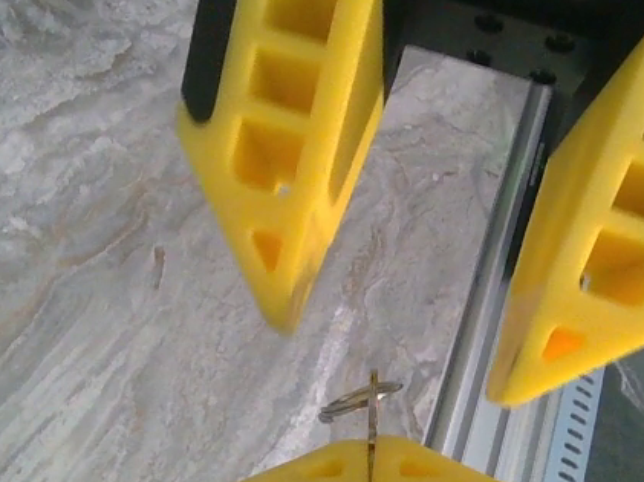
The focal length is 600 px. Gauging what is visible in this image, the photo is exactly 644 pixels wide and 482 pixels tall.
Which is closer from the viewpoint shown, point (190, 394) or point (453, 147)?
point (190, 394)

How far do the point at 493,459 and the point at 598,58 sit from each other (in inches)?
13.64

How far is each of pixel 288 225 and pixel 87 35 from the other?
1.002 ft

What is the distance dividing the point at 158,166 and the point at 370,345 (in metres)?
0.168

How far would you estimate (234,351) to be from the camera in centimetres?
34.3

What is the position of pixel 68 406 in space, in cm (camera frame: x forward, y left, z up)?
(30.1, 12.5, -8.2)

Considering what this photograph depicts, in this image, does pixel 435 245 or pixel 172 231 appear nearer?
pixel 172 231

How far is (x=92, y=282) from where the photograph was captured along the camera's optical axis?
319 millimetres

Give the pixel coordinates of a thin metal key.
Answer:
(369, 420)

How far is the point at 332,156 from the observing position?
0.093 metres

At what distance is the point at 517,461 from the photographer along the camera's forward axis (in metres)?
0.409

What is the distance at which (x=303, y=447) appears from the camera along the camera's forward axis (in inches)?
13.66

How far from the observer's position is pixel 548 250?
0.095 m

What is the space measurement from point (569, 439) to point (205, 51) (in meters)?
0.434

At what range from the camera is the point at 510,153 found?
0.473 meters

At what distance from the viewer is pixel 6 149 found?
0.317 m

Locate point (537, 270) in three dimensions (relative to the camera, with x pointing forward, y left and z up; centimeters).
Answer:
(9.8, -3.6, -0.5)

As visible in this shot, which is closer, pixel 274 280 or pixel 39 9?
pixel 274 280
